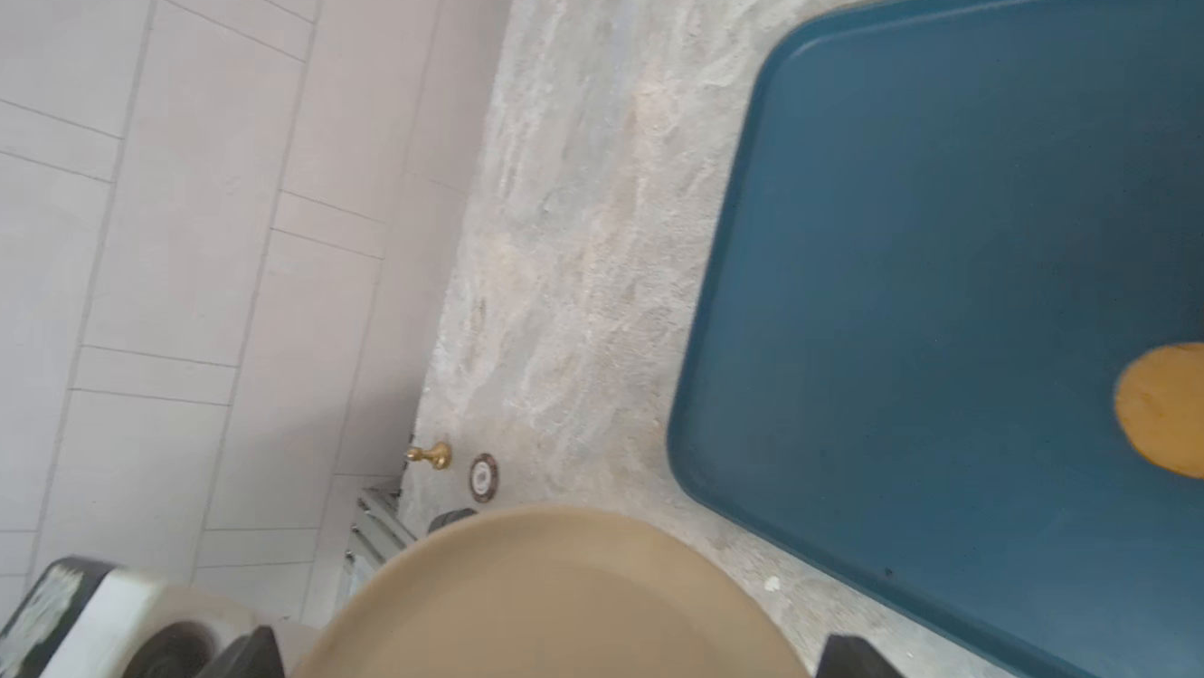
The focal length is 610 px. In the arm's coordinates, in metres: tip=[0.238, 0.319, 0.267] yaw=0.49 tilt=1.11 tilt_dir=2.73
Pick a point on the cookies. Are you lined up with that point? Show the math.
Cookies: at (1199, 424)
Spot straight below the gripper: (1032, 589)
Error right in the image ≈ 0.060 m
Error up in the image ≈ 0.054 m
Image right, in the arm's axes = (cos(yaw), sin(yaw)) = (cos(0.49), sin(0.49)) = (0.882, 0.471)
Image up, in the arm's axes = (-sin(yaw), cos(yaw)) = (-0.471, 0.882)
Move = error right × image right + error up × image up = 0.060 × (0.882, 0.471) + 0.054 × (-0.471, 0.882) = (0.027, 0.076) m
Target = tip + move = (0.238, 0.319) + (0.027, 0.076) = (0.265, 0.395) m
Distance to move = √(0.027² + 0.076²) = 0.081 m
Lined up (within 0.02 m)? 0.081 ≥ 0.02, so no
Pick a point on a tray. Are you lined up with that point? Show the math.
Tray: at (1021, 117)
Spot straight below the gripper: (1032, 589)
Error right in the image ≈ 0.034 m
Error up in the image ≈ 0.185 m
Image right, in the arm's axes = (cos(yaw), sin(yaw)) = (cos(0.49), sin(0.49)) = (0.882, 0.471)
Image up, in the arm's axes = (-sin(yaw), cos(yaw)) = (-0.471, 0.882)
Move = error right × image right + error up × image up = 0.034 × (0.882, 0.471) + 0.185 × (-0.471, 0.882) = (-0.057, 0.179) m
Target = tip + move = (0.238, 0.319) + (-0.057, 0.179) = (0.181, 0.498) m
Distance to move = √((-0.057)² + 0.179²) = 0.188 m
Lined up (within 0.02 m)? 0.188 ≥ 0.02, so no
